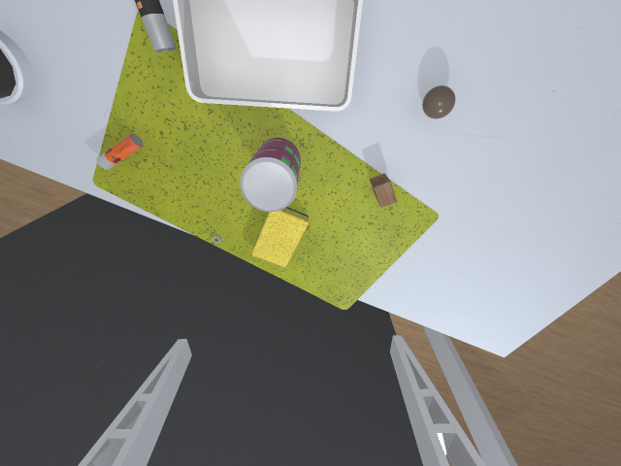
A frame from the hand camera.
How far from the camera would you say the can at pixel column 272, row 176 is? 30.3 centimeters.
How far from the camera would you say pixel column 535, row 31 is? 33.6 centimeters.
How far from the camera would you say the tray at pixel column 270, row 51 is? 34.5 centimeters.
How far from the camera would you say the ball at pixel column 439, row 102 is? 34.2 centimeters.
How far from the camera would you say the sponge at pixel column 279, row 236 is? 45.3 centimeters.
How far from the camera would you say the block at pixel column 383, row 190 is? 40.0 centimeters.
